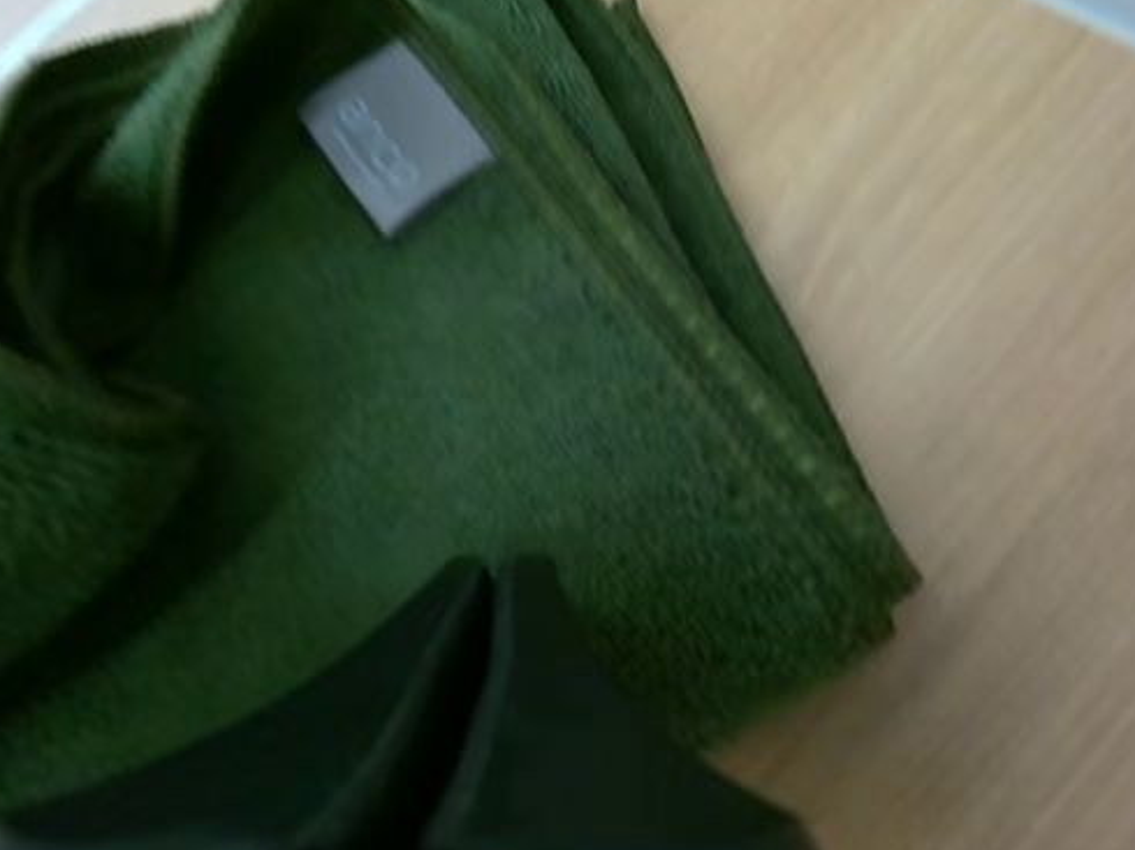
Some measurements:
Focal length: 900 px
- how wide is the grey label, more than 0.01 m? (Y/N)
- Y.
